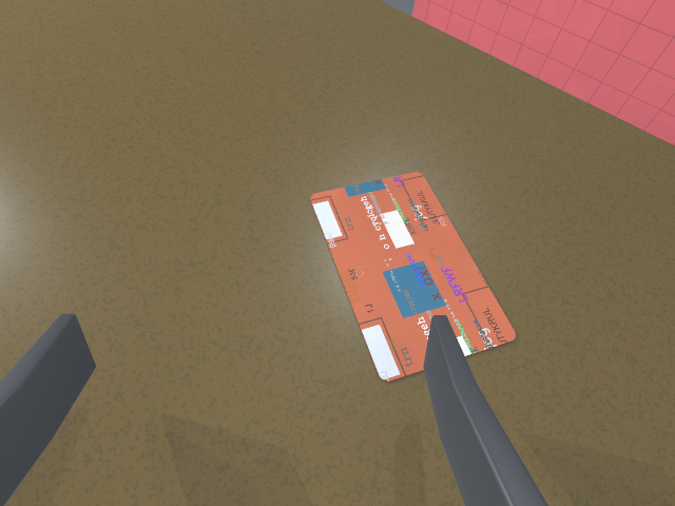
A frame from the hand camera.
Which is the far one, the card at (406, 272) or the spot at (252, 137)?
Between the card at (406, 272) and the spot at (252, 137), the greater distance from the camera belongs to the spot at (252, 137).
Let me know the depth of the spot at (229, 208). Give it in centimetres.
The spot at (229, 208) sits 18.4 centimetres from the camera.
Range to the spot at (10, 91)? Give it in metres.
In camera coordinates, the spot at (10, 91) has a depth of 0.215 metres.
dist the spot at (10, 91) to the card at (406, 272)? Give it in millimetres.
The direct distance between the spot at (10, 91) and the card at (406, 272) works out to 212 millimetres.
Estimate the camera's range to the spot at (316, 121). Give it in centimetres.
Measured from the camera, the spot at (316, 121) is 21.7 centimetres away.
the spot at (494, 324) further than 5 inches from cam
yes
